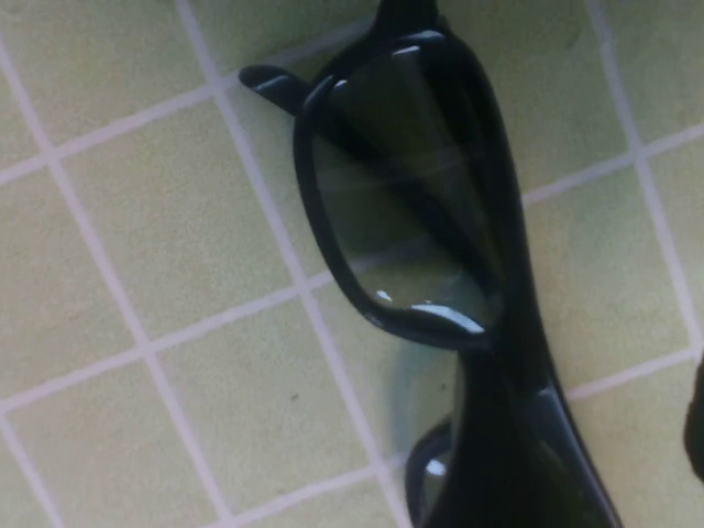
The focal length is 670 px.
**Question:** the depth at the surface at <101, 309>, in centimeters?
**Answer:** ~15.9 cm

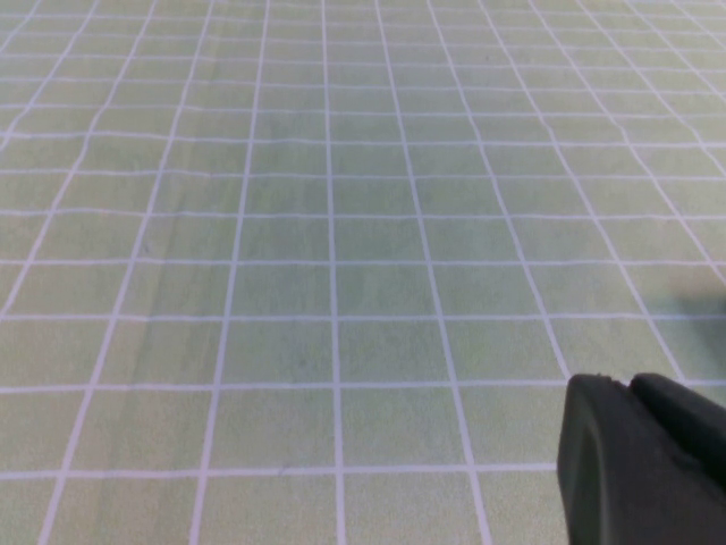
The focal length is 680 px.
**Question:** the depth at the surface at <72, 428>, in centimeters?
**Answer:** ~26.1 cm

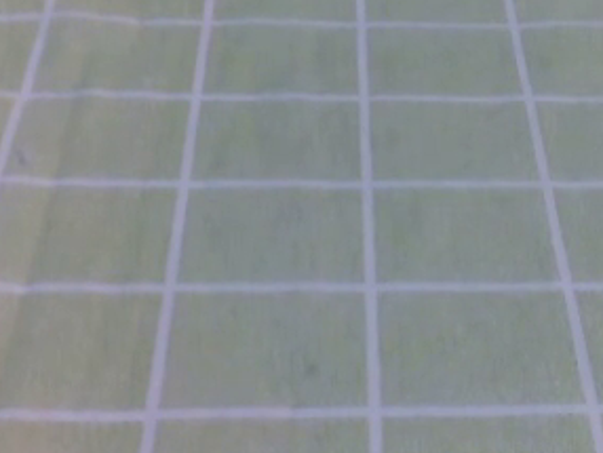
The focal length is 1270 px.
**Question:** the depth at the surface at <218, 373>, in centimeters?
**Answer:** ~29.2 cm

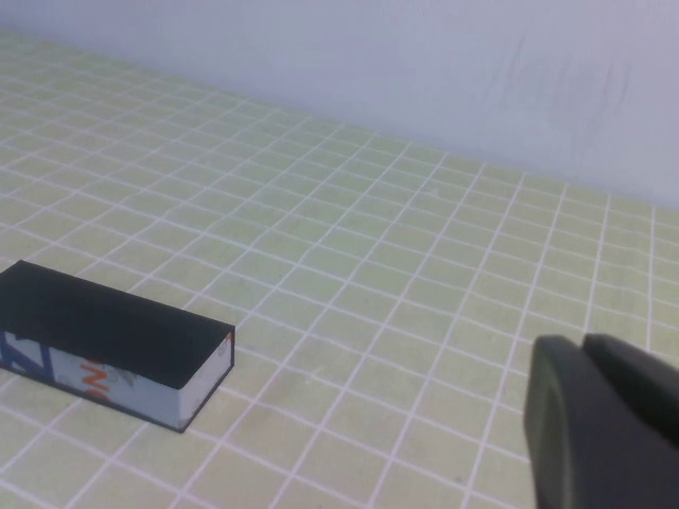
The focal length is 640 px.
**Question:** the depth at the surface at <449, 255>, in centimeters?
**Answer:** ~60.7 cm

